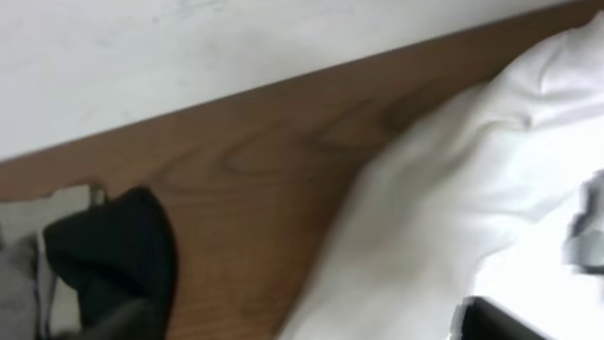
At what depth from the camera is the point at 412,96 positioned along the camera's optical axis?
52.0 centimetres

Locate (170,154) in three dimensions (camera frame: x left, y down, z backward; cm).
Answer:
(16.6, -1.9, -54.5)

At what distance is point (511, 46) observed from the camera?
0.529 metres

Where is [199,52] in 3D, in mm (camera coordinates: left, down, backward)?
(119, -138, -503)

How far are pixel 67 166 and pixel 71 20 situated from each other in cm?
21.0

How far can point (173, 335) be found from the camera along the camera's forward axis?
434 mm

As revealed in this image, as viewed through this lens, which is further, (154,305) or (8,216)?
(8,216)

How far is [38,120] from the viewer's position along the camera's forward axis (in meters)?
0.542

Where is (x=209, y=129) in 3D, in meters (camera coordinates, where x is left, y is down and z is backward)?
(0.119, -0.052, -0.553)

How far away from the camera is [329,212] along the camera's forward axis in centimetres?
46.8

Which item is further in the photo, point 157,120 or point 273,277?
point 157,120

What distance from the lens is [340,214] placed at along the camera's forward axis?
0.461 meters

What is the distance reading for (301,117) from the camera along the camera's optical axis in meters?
0.536

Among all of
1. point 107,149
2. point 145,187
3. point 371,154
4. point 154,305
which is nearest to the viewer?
point 154,305

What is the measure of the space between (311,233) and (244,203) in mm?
88

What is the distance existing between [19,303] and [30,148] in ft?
0.756

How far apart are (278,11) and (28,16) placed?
25.0cm

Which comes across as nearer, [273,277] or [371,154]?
[273,277]

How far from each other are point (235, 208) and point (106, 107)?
0.220 metres

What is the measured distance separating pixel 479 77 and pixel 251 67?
281mm

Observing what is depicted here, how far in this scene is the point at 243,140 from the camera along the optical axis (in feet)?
1.755

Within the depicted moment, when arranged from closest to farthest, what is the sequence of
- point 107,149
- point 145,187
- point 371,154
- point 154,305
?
point 154,305, point 371,154, point 145,187, point 107,149

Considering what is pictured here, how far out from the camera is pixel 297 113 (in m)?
0.540
